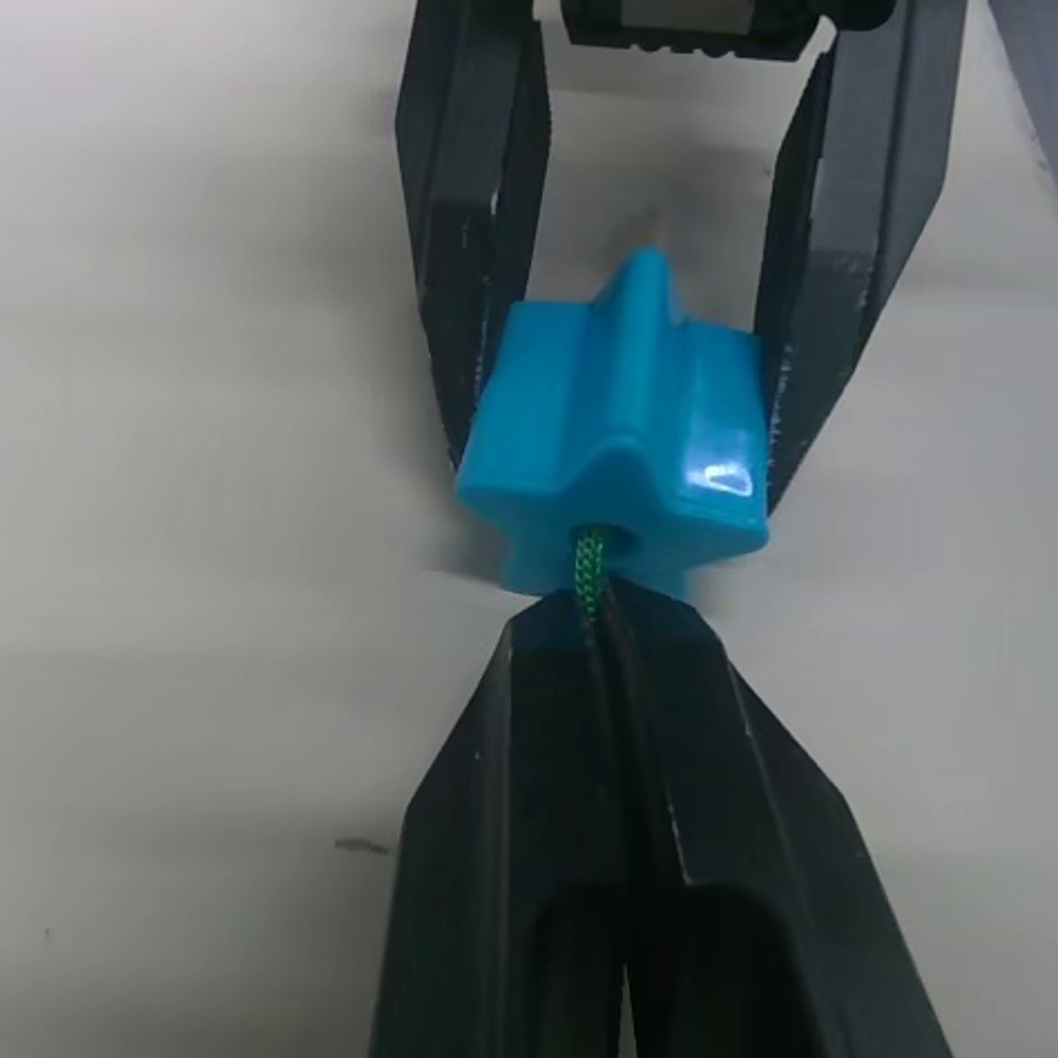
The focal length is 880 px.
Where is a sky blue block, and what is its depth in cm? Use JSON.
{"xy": [621, 447], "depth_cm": 8.6}
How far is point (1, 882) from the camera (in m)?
0.09
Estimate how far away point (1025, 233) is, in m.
0.15
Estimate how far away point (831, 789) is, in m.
0.07
